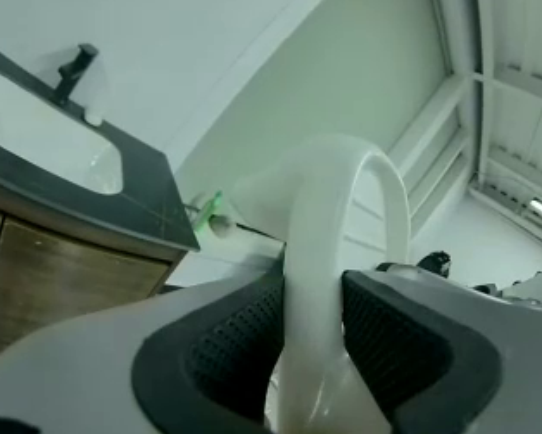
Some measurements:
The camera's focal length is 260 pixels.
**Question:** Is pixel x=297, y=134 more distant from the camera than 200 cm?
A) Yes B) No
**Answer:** B

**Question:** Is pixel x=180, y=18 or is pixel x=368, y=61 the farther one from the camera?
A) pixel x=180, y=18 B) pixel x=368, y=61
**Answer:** B

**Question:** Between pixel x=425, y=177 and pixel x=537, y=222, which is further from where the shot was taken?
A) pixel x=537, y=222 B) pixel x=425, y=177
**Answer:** A

